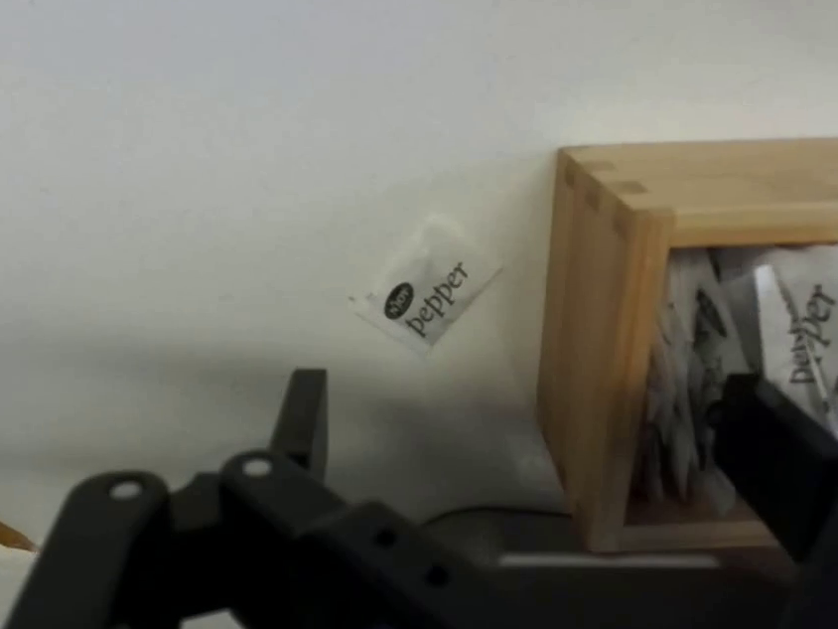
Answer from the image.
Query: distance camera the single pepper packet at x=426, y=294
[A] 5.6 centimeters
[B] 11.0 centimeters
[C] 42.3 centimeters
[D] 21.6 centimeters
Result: [D] 21.6 centimeters
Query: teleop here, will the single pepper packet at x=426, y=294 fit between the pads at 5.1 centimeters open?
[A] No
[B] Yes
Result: [B] Yes
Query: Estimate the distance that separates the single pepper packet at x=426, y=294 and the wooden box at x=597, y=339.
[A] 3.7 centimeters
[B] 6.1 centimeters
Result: [B] 6.1 centimeters
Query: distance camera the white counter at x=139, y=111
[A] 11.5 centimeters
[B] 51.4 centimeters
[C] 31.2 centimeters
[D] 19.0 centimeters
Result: [D] 19.0 centimeters
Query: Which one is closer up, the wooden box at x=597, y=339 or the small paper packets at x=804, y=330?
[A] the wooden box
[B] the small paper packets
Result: [B] the small paper packets
